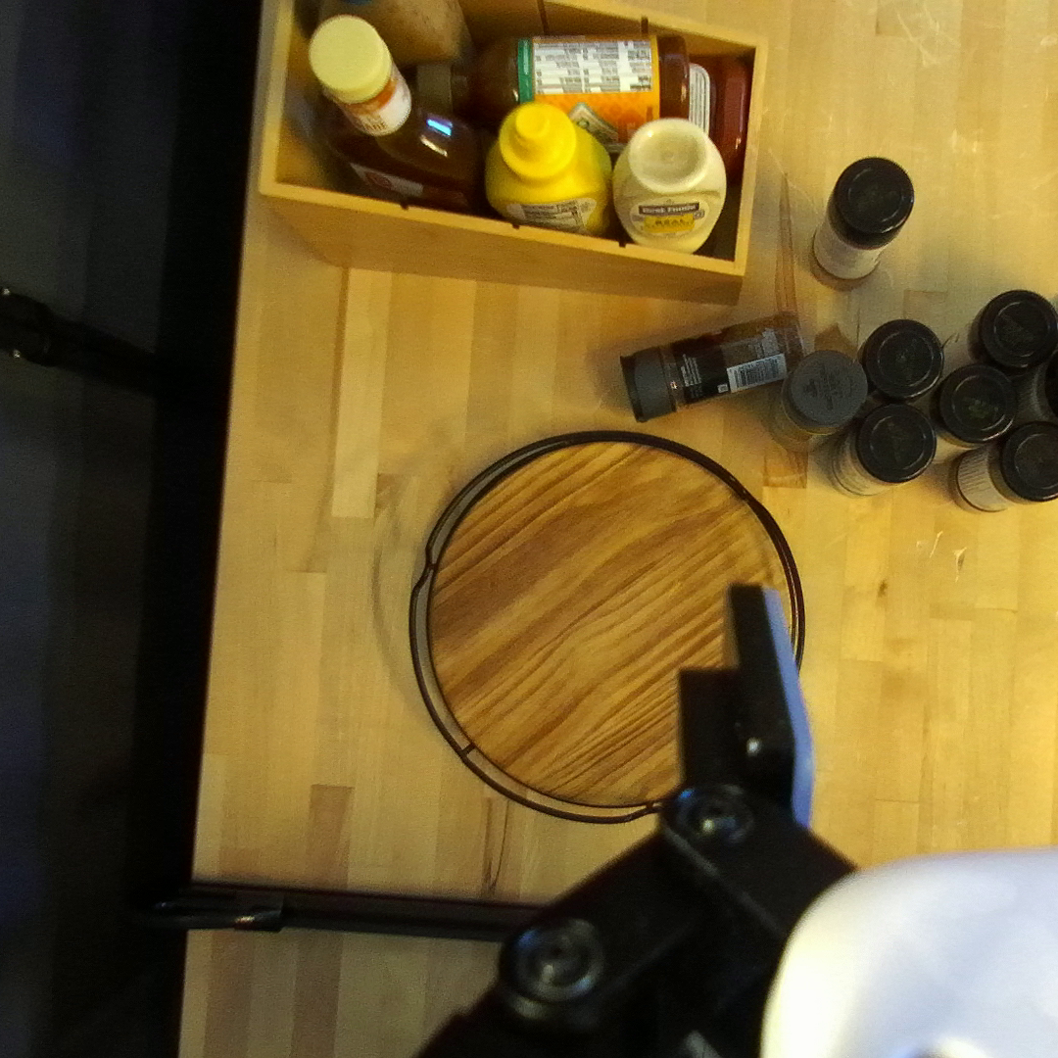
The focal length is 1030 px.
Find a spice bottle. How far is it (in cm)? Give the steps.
Position in the image: (696, 368)
Endpoints: (627, 390), (799, 338)
Apparent size = √((799 − 627)² + (390 − 338)²) = 180 px
Actual size ≈ 11.1 cm
Distance = focal length × actual size ÷ apparent size = 1030 × 11.1 ÷ 180 = 63.5 cm
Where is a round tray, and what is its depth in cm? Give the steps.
Position in the image: (592, 545)
Endpoints: (457, 753), (729, 474)
Apparent size = √((729 − 457)² + (753 − 474)²) = 390 px
Actual size ≈ 24.5 cm
Distance = focal length × actual size ÷ apparent size = 1030 × 24.5 ÷ 390 = 64.7 cm
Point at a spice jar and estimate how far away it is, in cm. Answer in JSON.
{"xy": [1016, 471], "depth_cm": 56.4}
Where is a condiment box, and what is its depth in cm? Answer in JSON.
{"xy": [369, 233], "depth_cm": 60.4}
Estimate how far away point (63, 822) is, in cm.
75.9
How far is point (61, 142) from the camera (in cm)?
75.0
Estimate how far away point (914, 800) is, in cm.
66.3
